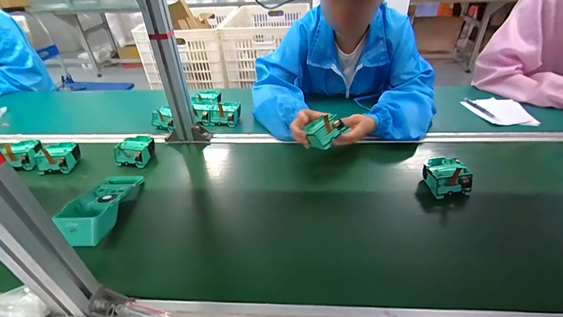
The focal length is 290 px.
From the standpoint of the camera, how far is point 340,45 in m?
0.801

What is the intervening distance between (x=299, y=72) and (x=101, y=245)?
63.5 cm

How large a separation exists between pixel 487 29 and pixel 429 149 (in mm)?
1992

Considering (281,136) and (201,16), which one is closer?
(281,136)

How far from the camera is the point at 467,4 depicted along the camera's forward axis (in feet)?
7.513

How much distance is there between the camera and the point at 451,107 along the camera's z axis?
0.830 metres

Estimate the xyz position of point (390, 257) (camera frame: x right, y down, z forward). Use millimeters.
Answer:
(214, 194, 571)

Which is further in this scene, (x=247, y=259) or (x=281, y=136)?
(x=281, y=136)

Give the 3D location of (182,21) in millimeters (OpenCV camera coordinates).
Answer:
(-549, -758, 1609)

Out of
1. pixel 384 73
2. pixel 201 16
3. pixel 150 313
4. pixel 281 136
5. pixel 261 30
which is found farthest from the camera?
pixel 201 16

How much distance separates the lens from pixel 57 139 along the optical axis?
79.1cm

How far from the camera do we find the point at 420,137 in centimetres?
68.4

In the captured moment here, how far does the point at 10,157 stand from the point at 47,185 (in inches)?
4.47

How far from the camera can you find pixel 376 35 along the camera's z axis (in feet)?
2.528

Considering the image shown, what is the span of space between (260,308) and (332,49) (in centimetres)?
67.6

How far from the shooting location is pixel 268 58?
0.845 meters

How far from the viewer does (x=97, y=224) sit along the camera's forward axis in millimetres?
491

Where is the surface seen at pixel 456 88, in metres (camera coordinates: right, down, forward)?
(0.529, -0.210, 0.878)

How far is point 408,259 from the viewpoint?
555 mm

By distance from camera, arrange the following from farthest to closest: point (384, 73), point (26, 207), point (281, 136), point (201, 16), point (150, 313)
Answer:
point (201, 16) > point (384, 73) > point (281, 136) > point (150, 313) > point (26, 207)

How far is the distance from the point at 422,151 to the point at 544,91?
0.374m

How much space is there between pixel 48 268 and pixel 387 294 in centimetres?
55.5

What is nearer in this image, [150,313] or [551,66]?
[150,313]
